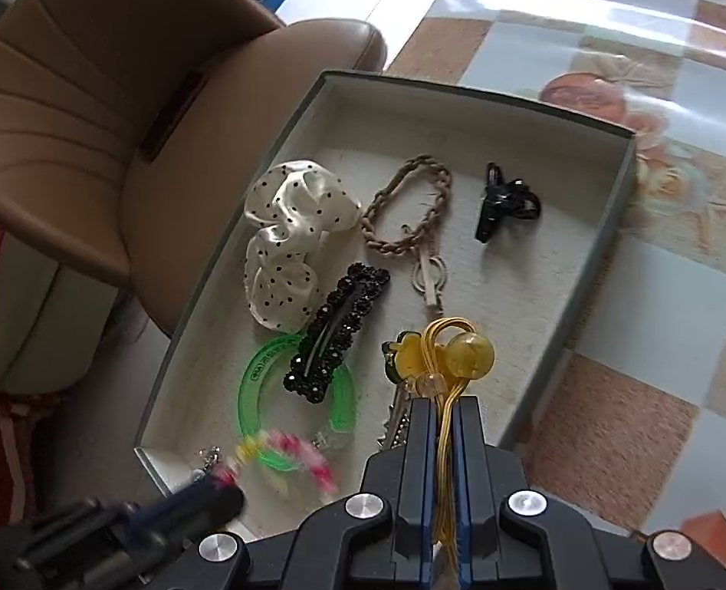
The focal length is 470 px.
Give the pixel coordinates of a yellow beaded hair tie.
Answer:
[464,358]

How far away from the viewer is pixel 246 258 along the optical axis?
311 millimetres

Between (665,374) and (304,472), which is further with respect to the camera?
(304,472)

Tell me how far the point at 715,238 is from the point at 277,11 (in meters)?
1.794

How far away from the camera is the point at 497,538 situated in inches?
2.58

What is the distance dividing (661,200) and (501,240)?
0.284ft

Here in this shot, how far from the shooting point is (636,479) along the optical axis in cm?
17.0

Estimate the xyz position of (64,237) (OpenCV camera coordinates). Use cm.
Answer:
(-44.7, -8.2, 59.2)

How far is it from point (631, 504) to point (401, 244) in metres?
0.175

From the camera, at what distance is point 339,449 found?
24.6cm

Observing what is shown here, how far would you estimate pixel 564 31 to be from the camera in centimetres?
25.3

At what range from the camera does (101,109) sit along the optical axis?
0.719 m

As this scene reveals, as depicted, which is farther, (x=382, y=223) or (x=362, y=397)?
(x=382, y=223)

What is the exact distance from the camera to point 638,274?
195 mm

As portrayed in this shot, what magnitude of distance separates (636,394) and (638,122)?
0.486 feet

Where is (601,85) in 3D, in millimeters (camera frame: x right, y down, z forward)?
(135, -125, 231)

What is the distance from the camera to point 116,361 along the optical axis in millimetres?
1363

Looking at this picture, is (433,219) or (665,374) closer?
(665,374)
